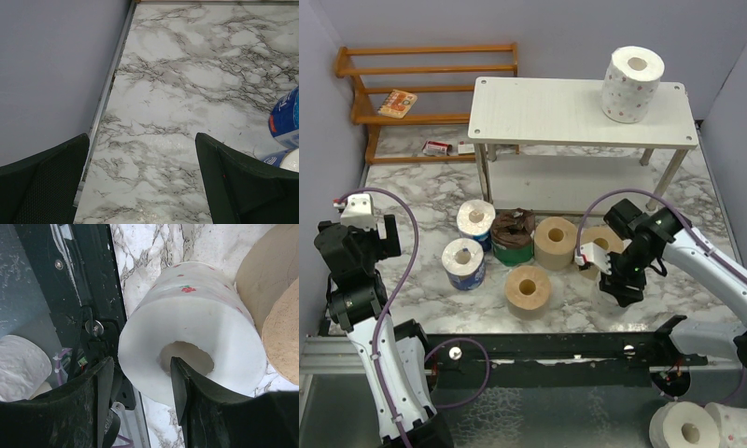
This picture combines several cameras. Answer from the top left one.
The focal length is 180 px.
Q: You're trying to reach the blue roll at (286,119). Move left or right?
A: Right
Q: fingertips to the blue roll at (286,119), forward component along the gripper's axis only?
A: 88 millimeters
